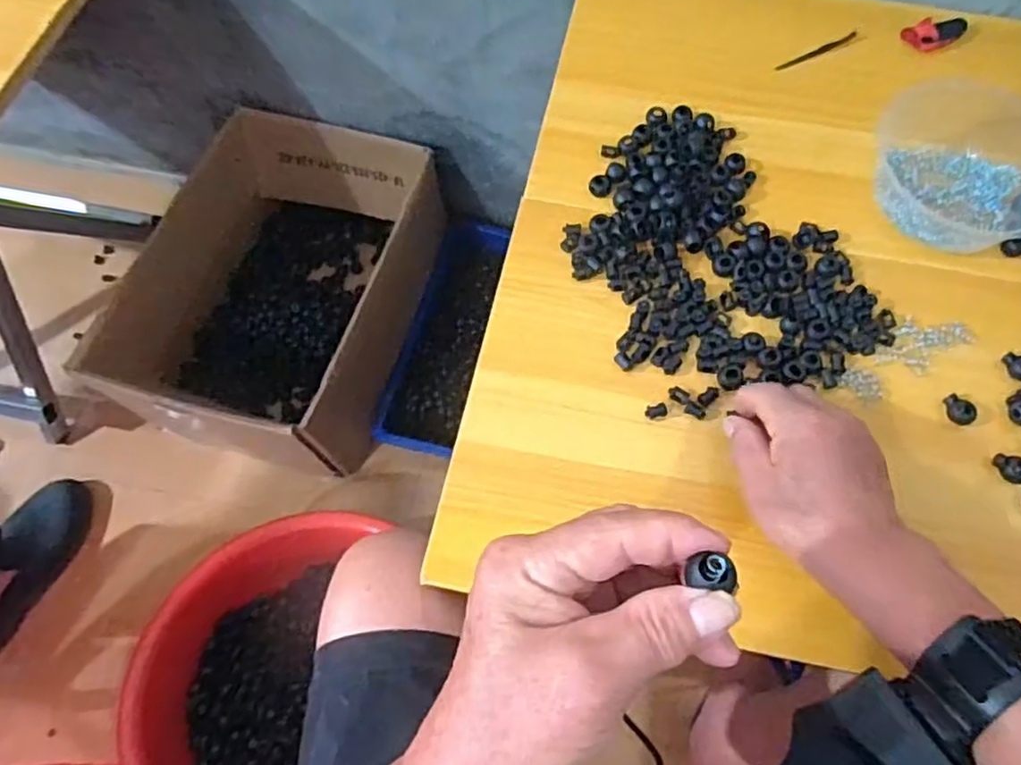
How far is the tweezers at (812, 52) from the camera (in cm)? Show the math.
Opposite edges: (775, 70), (858, 34)
Physical size across the line of sight ≈ 8.0 cm
Size in pixels = √((858 - 775)² + (70 - 34)²) = 90 px
Focal length ≈ 680 px
Depth = focal length · physical size / size in pixels = 680 · 8.0 / 90 = 60.4 cm
